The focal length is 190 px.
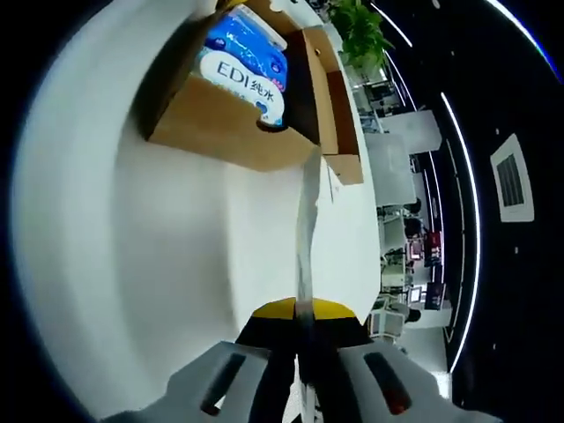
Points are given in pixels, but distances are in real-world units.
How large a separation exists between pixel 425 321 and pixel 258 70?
614.4 cm

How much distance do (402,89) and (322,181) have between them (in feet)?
20.064

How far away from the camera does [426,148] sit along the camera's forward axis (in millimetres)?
3870

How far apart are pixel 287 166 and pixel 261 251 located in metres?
0.112

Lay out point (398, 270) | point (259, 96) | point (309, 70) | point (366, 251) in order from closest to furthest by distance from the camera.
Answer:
point (259, 96) < point (309, 70) < point (366, 251) < point (398, 270)

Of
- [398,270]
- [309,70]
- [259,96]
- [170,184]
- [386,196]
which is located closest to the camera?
[259,96]

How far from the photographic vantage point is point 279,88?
14.2cm

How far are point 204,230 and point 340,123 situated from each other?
319 mm

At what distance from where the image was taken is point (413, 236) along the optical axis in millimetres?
2793

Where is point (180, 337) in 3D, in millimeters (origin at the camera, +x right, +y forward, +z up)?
(-106, 120, -114)

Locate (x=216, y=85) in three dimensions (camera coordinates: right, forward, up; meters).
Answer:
(-0.046, 0.083, 0.077)

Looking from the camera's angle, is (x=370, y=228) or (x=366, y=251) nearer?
(x=366, y=251)

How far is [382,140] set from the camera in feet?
3.222

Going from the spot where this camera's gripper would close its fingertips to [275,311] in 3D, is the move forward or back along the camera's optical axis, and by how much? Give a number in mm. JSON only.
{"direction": "back", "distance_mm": 40}

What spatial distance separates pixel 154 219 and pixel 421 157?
578.7 cm

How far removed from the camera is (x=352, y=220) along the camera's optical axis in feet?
1.728

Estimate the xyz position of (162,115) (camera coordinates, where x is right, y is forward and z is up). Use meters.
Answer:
(-0.092, 0.092, 0.070)

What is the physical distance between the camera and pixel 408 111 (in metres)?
4.022

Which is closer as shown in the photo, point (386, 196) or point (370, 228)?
point (370, 228)

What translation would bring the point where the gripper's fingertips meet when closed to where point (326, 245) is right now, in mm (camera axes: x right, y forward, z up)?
(55, 245, -5)

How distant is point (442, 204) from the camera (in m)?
3.885

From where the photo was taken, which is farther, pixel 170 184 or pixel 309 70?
pixel 309 70

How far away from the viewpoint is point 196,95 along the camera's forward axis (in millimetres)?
86

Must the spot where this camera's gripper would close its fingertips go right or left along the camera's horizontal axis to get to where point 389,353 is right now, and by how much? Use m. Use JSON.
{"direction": "right", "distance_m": 0.024}

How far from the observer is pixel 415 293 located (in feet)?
8.868

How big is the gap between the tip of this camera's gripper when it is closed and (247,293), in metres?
0.102

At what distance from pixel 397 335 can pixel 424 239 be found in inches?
66.33
